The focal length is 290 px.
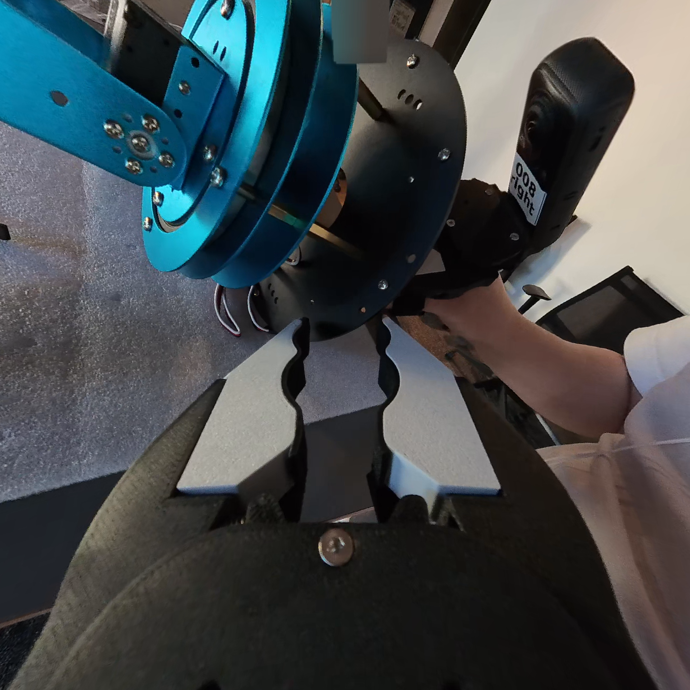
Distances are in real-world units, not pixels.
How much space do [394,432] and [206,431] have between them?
49 mm

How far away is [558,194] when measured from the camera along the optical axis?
0.159 metres

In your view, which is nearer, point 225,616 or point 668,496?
point 225,616

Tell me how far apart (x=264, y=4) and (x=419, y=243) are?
8.5cm

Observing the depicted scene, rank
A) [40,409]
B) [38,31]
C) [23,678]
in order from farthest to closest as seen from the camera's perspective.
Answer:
[40,409], [38,31], [23,678]

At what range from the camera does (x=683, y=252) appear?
1456mm

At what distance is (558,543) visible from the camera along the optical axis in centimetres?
5.4

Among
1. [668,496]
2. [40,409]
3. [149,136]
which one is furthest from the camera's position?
[668,496]

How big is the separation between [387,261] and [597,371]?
286 millimetres

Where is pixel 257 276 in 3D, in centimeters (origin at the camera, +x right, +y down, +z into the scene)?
(-3.7, -2.9, 12.2)

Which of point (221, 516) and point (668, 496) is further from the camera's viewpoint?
point (668, 496)

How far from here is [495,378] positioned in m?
1.773

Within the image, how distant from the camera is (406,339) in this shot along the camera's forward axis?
0.370ft

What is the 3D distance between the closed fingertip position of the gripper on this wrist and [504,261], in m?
0.116

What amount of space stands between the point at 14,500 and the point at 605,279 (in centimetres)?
224.4

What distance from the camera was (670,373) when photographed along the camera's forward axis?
257mm

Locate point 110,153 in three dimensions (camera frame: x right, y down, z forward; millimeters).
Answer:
(-72, -58, 89)

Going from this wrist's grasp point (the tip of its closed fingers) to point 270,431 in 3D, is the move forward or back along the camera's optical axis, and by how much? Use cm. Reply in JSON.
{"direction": "back", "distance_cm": 7.7}

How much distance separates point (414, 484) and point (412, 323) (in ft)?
7.103

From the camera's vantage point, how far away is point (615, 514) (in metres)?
0.177

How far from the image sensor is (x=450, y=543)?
5.1cm

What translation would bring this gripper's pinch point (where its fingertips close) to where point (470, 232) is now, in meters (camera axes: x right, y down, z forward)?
(0.084, -0.060, 0.040)

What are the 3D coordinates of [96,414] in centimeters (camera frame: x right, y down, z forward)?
(-10.5, 3.0, 12.3)

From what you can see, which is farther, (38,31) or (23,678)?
(38,31)

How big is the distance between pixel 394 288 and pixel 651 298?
2.065 meters

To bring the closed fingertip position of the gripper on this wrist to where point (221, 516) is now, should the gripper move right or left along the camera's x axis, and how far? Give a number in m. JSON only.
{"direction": "left", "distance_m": 0.025}

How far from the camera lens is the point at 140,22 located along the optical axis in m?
0.078
